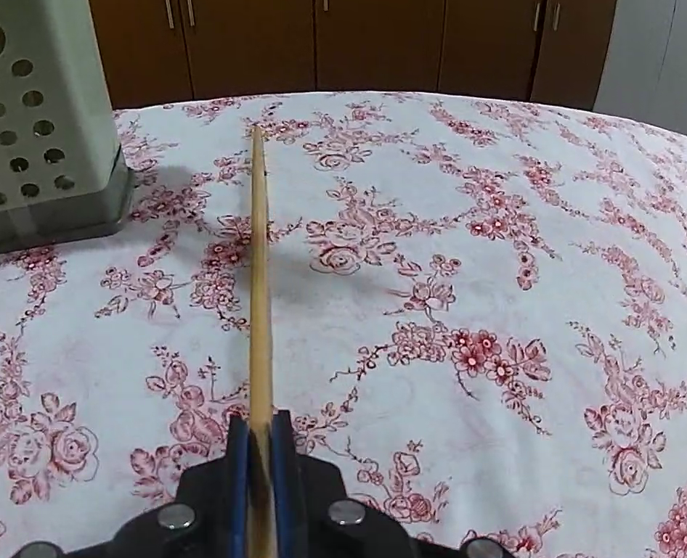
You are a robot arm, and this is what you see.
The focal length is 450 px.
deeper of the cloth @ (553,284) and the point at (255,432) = The cloth @ (553,284)
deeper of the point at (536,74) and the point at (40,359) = The point at (536,74)
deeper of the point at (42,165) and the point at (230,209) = The point at (230,209)
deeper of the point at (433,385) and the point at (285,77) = The point at (285,77)
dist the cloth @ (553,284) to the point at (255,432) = 14.0 cm
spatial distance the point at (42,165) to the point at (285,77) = 123.3 cm
